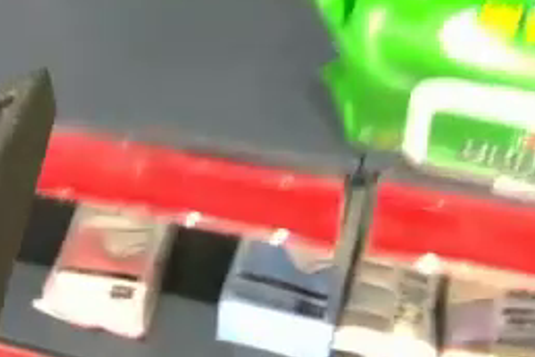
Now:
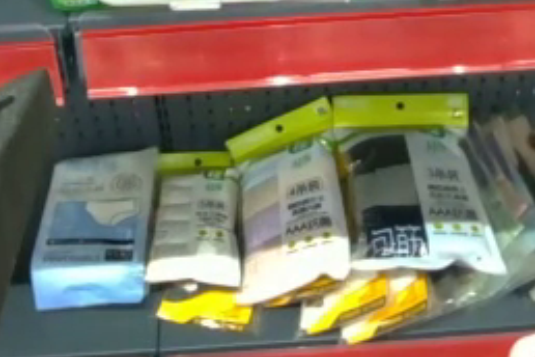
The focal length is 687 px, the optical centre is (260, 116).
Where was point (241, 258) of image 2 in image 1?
[439, 349]
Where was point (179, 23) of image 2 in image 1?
[493, 202]
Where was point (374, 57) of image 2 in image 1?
out of view
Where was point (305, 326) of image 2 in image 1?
out of view
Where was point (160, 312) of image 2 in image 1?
out of view
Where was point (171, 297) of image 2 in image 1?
out of view
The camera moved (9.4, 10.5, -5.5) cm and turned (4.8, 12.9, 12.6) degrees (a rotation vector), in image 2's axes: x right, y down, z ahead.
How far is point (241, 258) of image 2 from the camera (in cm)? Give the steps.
Match in image 1: (439, 349)
Lens distortion: small
Corrected for the turn = (439, 349) rotated by (-4.8, -12.9, -12.6) degrees = (336, 376)
Disparity in y = 376 - 258 = 118 px
Pixels from centre = 376 - 116 = 260 px
Depth = (focal length * move down - pixels from centre * move ahead) / disparity = (687 * 10.5 - 260 * (-5.5)) / 118 = (7213.5 - (-1430)) / 118 = 8643.5 / 118 = 73.2 cm
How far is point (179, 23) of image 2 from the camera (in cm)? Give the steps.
Match in image 1: (493, 202)
Lens distortion: small
Corrected for the turn = (493, 202) rotated by (-4.8, -12.9, -12.6) degrees = (351, 220)
Disparity in y = 220 - 23 = 197 px
Pixels from centre = 220 - 116 = 104 px
Depth = (focal length * move down - pixels from centre * move ahead) / disparity = (687 * 10.5 - 104 * (-5.5)) / 197 = (7213.5 - (-572)) / 197 = 7785.5 / 197 = 39.5 cm
